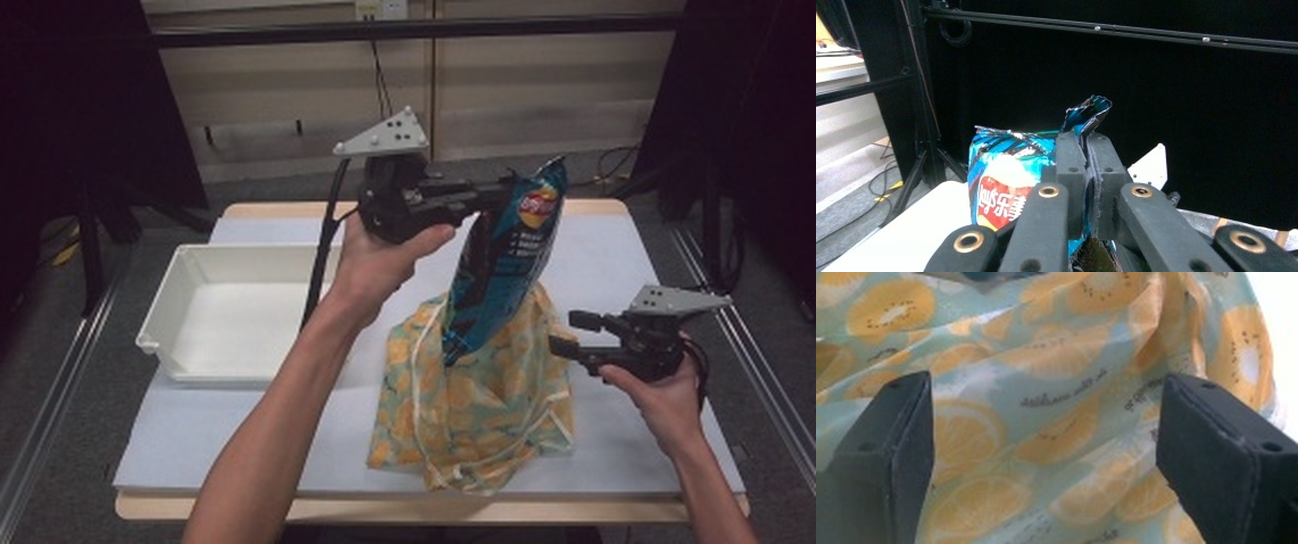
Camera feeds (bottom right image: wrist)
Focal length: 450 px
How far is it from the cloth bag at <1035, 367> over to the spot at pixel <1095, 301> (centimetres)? 5.6
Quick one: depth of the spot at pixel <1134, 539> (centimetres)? 18.2
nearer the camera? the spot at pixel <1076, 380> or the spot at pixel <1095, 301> spot at pixel <1076, 380>
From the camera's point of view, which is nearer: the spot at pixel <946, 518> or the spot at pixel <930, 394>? spot at pixel <930, 394>
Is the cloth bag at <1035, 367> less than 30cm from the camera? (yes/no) Yes
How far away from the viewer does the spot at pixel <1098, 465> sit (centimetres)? 17.6
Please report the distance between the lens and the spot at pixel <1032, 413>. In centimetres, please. 15.9
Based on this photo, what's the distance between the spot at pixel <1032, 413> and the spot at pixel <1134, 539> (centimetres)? 6.6
